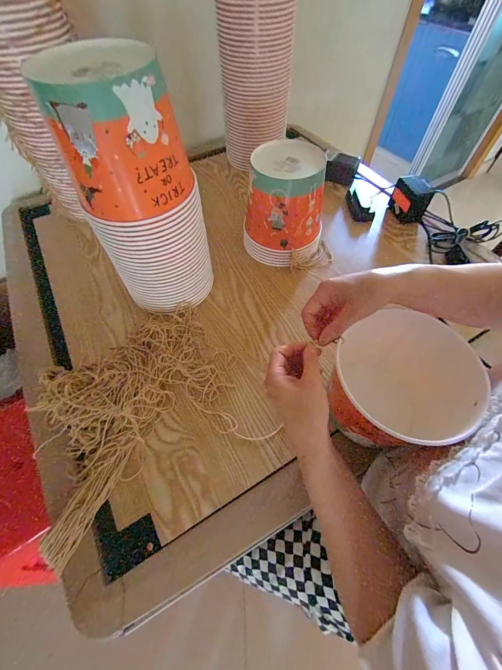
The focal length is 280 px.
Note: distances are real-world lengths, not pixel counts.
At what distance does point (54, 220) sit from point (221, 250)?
1.328 feet

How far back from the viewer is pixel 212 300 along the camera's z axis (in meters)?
0.531

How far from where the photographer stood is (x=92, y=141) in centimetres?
28.0

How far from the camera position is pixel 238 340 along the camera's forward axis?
48.1 cm

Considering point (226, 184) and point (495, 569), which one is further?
point (226, 184)

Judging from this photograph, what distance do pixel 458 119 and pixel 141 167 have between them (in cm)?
224.1

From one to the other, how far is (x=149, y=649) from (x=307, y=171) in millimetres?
786

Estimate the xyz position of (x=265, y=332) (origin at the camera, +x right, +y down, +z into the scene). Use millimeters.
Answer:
(25, -4, 492)

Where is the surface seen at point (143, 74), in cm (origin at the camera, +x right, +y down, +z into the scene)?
(-10.4, -25.1, 26.6)

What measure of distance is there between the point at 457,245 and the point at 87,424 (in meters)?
0.755

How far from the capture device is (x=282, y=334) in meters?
0.490

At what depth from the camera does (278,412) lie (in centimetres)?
41.5

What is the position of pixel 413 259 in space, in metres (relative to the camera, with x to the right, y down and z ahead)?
(0.343, -0.160, 0.582)

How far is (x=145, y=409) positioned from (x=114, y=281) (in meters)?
0.297

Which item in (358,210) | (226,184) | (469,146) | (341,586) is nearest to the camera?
(341,586)

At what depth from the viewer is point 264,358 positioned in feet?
1.516

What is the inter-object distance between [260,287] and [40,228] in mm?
543

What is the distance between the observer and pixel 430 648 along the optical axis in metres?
0.173

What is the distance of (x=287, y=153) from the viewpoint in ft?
1.568

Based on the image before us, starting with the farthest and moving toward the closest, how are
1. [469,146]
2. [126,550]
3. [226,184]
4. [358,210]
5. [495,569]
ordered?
1. [469,146]
2. [226,184]
3. [358,210]
4. [126,550]
5. [495,569]

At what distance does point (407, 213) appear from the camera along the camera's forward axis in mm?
613

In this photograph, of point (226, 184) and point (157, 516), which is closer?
point (157, 516)

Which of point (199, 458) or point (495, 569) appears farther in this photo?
point (199, 458)
